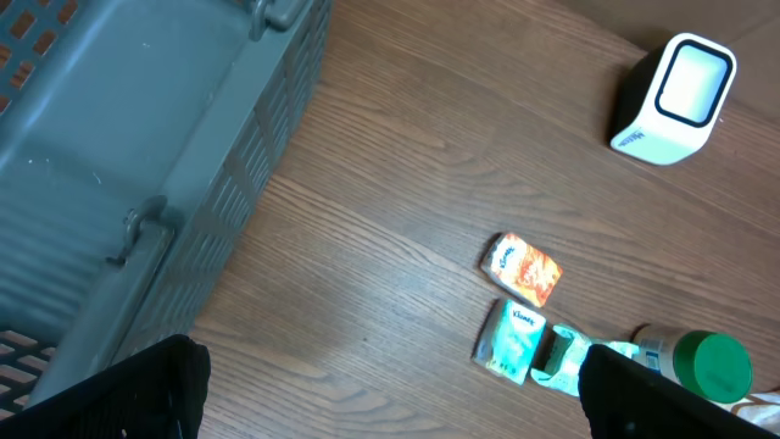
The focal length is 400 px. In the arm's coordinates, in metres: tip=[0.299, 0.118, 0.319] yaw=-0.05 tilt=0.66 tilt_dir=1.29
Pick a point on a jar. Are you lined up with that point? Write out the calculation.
Jar: pixel (700, 359)
Spot straight below the gripper: (335, 307)
Error right in the image ≈ 0.346 m
Error up in the image ≈ -0.045 m
Image right, in the arm's axes = (cos(yaw), sin(yaw)) = (cos(-0.05), sin(-0.05)) = (0.999, -0.050)
Image up, in the arm's axes = (-sin(yaw), cos(yaw)) = (0.050, 0.999)
Move = error right × image right + error up × image up = 0.346 × (0.999, -0.050) + (-0.045) × (0.050, 0.999) = (0.343, -0.062) m
New position = tip + move = (0.299, 0.118) + (0.343, -0.062) = (0.642, 0.056) m
Length of the move = √(0.343² + (-0.062)²) = 0.349 m
Lined up (within 0.02 m)? 0.349 ≥ 0.02, so no
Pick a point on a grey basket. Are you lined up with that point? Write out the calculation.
Grey basket: pixel (155, 87)
Spot straight below the gripper: (335, 307)
Error right in the image ≈ -0.188 m
Error up in the image ≈ 0.217 m
Image right, in the arm's axes = (cos(yaw), sin(yaw)) = (cos(-0.05), sin(-0.05)) = (0.999, -0.050)
Image up, in the arm's axes = (-sin(yaw), cos(yaw)) = (0.050, 0.999)
Move = error right × image right + error up × image up = -0.188 × (0.999, -0.050) + 0.217 × (0.050, 0.999) = (-0.177, 0.226) m
New position = tip + move = (0.299, 0.118) + (-0.177, 0.226) = (0.122, 0.344) m
Length of the move = √((-0.177)² + 0.226²) = 0.287 m
Lined up (within 0.02 m)? 0.287 ≥ 0.02, so no
